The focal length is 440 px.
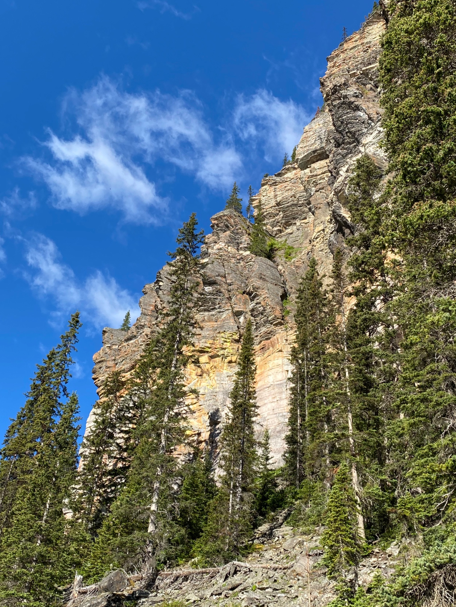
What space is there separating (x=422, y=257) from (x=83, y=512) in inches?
1277

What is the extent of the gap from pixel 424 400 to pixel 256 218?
61.0 metres

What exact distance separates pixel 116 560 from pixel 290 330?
3082 cm

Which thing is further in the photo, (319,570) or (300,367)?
(300,367)

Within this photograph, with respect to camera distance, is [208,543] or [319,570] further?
[208,543]

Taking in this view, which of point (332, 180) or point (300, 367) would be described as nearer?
point (300, 367)

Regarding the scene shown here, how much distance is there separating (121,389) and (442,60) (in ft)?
131

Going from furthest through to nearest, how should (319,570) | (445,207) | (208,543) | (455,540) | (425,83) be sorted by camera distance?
(208,543) > (319,570) > (425,83) > (445,207) > (455,540)

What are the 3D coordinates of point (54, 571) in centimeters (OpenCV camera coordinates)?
(-668, 1035, 1775)

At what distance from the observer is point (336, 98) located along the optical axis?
5251 centimetres

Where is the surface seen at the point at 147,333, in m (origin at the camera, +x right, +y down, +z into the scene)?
(-10.62, 3.93, 59.06)

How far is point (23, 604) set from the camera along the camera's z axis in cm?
1673

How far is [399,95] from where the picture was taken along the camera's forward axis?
47.5ft

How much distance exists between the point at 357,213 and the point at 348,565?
70.0ft

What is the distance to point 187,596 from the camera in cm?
1776

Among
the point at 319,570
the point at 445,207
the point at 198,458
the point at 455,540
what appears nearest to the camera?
the point at 455,540

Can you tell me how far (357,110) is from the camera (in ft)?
166

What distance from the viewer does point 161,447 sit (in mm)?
25008

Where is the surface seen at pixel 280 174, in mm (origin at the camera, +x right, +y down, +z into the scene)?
(9194, -22529, 76052)

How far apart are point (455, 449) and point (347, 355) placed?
12.4 metres

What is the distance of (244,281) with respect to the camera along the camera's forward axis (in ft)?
188

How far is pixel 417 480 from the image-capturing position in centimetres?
1152

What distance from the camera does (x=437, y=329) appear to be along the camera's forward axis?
10.8 metres
